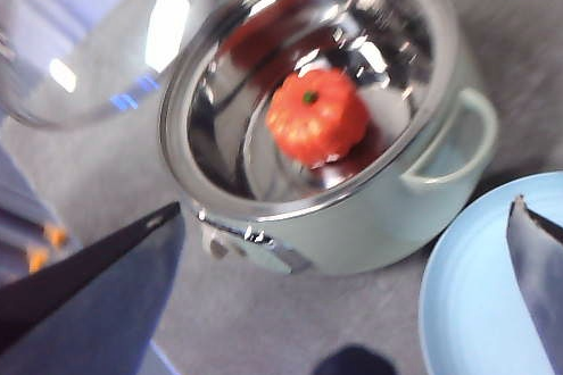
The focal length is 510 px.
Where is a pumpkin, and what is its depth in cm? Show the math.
Pixel: (319, 114)
Edges: (293, 74), (339, 159)
Size in the image = sqrt((339 - 293)^2 + (159 - 74)^2) = 97 px
Real size ≈ 7.9 cm
Distance = focal length * real size / size in the image = 510 * 7.9 / 97 = 41.5 cm
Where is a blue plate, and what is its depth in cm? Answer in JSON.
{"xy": [474, 289], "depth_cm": 37.3}
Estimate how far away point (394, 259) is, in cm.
37.9
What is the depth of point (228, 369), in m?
0.420
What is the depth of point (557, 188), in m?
0.370
